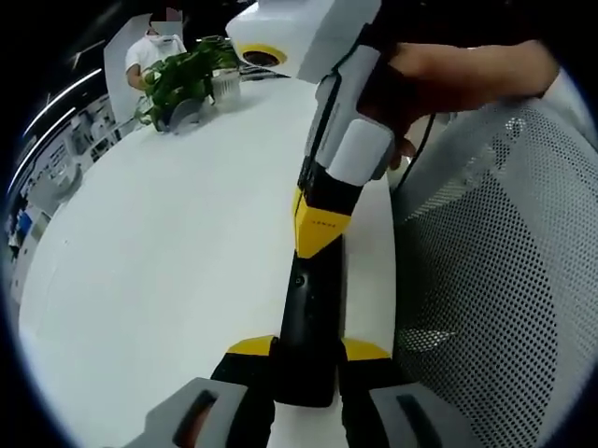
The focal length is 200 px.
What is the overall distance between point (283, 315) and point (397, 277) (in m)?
0.10

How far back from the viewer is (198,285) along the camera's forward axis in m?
0.15

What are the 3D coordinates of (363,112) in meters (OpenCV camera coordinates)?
(0.022, -0.053, 0.068)

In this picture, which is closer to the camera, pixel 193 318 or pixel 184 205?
pixel 193 318

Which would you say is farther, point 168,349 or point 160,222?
point 160,222

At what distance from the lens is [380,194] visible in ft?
0.73

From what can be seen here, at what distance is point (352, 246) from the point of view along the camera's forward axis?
0.573 feet

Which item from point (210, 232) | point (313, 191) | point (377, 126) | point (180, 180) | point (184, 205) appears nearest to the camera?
point (377, 126)

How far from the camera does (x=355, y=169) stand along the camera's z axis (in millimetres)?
83

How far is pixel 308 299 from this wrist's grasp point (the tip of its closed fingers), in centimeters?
1.3

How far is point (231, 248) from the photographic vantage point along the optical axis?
0.560ft

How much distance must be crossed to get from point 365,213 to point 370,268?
0.07 m

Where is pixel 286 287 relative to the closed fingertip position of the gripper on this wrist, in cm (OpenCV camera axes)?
(-1.5, -1.4, 2.6)

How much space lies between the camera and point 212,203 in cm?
20.9

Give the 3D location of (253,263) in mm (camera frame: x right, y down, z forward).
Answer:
(-47, 20, 162)

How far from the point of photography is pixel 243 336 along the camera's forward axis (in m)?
0.12

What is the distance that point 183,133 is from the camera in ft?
1.25

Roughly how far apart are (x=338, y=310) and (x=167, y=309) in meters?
0.14

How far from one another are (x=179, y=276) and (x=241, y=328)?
3.09 inches

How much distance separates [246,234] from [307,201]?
0.10 metres

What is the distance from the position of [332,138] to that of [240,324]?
133mm

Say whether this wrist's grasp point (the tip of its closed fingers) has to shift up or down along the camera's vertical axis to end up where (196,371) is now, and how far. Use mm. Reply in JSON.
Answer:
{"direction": "down", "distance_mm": 46}

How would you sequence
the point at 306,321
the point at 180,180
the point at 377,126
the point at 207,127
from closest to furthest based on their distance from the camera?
the point at 377,126 < the point at 306,321 < the point at 180,180 < the point at 207,127

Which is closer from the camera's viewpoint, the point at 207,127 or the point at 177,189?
the point at 177,189

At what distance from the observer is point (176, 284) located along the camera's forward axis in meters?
0.15

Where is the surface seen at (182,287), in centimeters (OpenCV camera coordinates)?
(-11.1, 4.2, 14.4)

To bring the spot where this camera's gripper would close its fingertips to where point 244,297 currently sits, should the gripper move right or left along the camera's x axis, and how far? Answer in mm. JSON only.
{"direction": "left", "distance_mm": 48}
